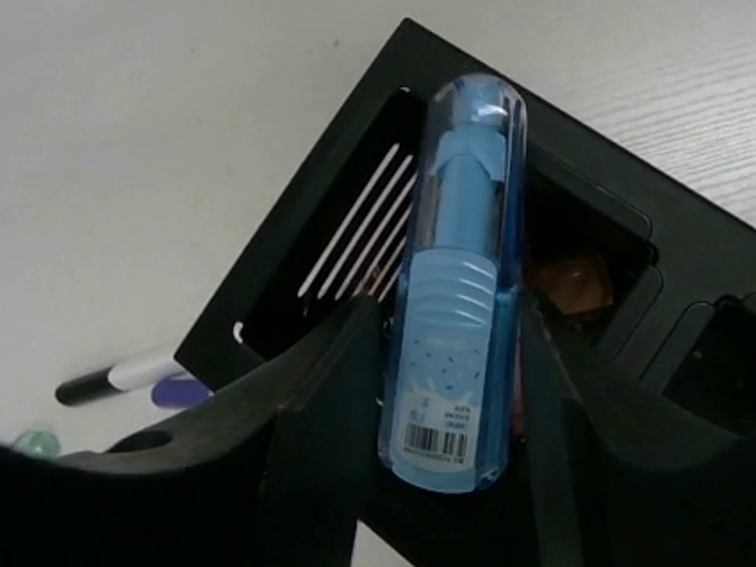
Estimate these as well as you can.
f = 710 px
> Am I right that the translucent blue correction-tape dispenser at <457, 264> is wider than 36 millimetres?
No.
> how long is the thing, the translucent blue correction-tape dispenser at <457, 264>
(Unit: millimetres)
About 85 millimetres.
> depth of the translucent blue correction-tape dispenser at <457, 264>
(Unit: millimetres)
About 137 millimetres.
